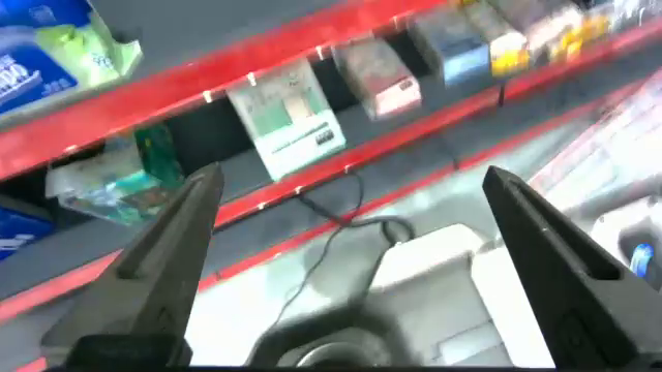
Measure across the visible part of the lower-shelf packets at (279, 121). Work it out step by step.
True size ≈ 16.9 cm
Edge pixels: (250, 136), (326, 98)
Size in the image = √((326 - 250)² + (136 - 98)²) = 85 px
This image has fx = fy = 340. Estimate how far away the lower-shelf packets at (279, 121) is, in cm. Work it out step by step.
Depth = focal length · true size / size in the image = 340 · 16.9 / 85 = 67.6 cm
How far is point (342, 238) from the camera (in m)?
1.19
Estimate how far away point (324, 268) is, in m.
1.17
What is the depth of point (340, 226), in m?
1.11
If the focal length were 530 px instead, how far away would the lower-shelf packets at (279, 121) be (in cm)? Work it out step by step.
Depth = focal length · true size / size in the image = 530 · 16.9 / 85 = 105.4 cm
